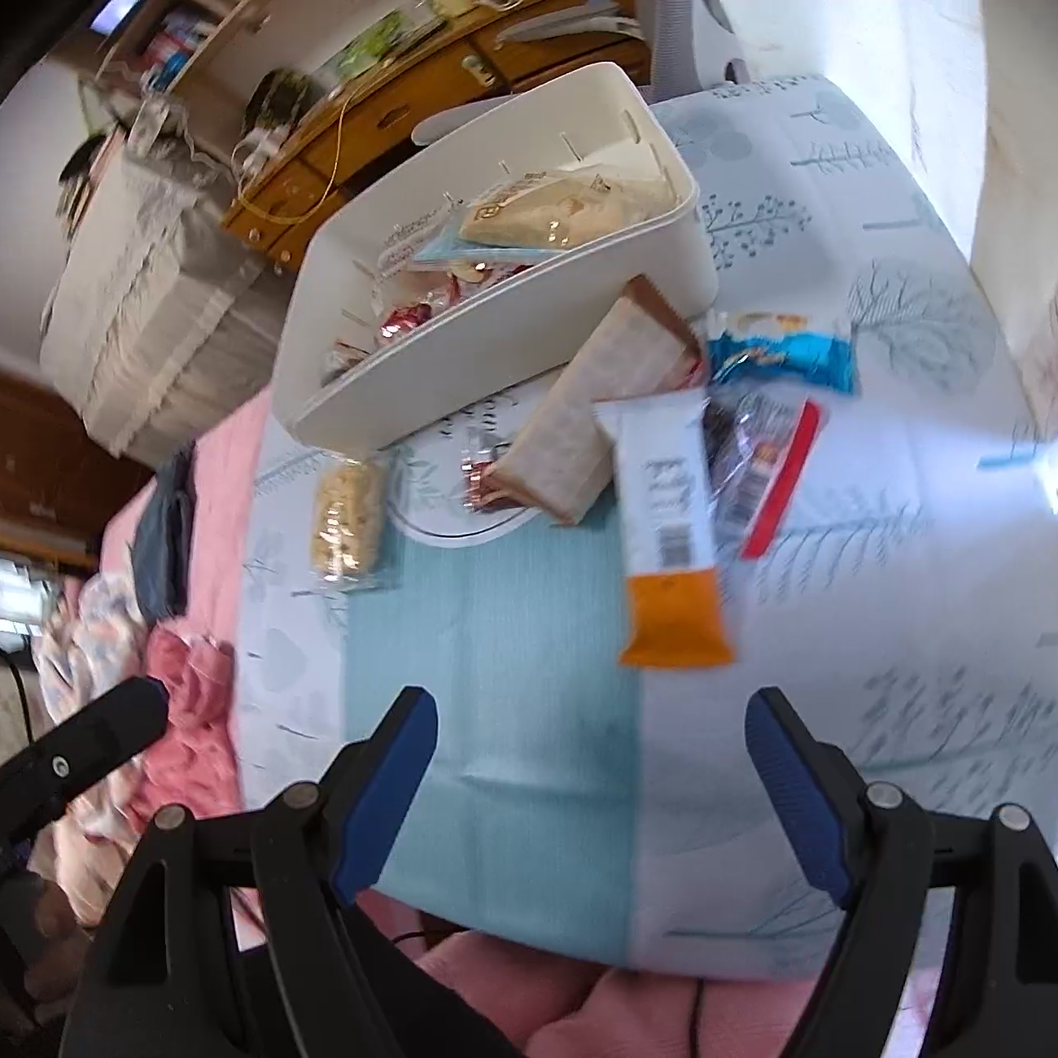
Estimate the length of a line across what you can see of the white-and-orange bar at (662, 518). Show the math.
Actual size ≈ 12.7 cm
Endpoints: (649, 396), (679, 670)
Size in the image = √((679 - 649)² + (670 - 396)²) = 276 px
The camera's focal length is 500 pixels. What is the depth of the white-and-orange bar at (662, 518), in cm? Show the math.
Distance = focal length · actual size / size in the image = 500 · 12.7 / 276 = 23.0 cm
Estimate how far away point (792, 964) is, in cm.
17.9
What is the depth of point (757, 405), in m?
0.24
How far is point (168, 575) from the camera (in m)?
0.76
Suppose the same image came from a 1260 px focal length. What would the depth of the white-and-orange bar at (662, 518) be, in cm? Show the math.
Distance = focal length · actual size / size in the image = 1260 · 12.7 / 276 = 58.0 cm
